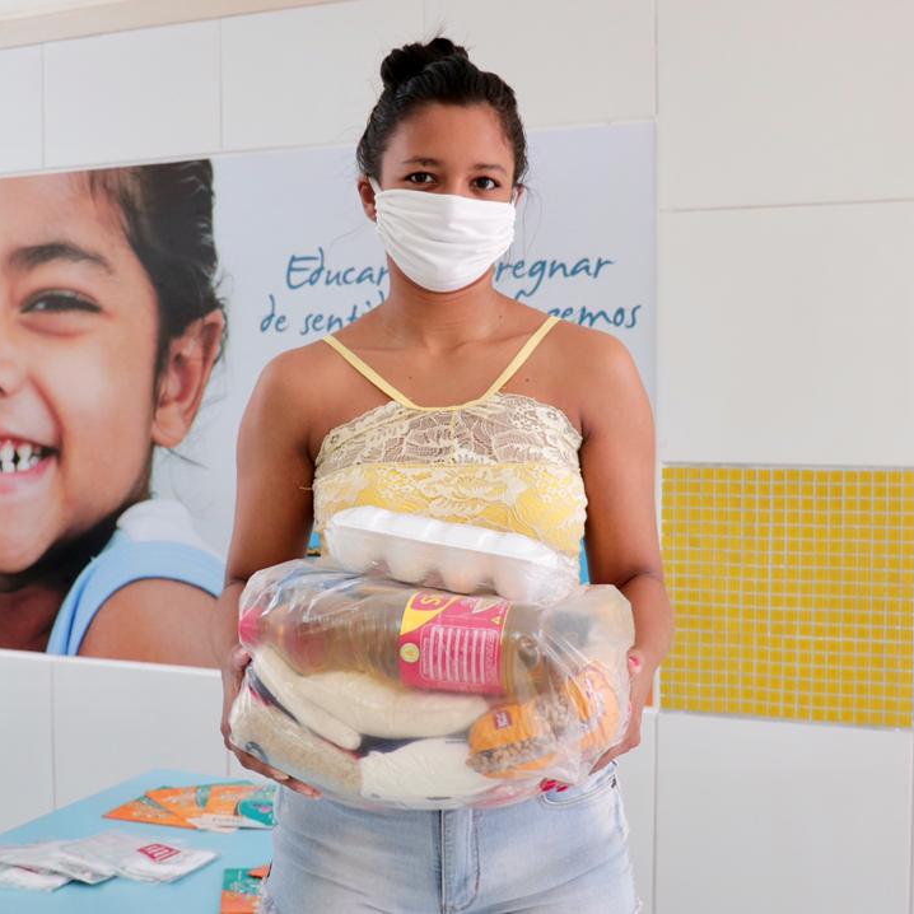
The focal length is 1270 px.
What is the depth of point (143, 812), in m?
2.08
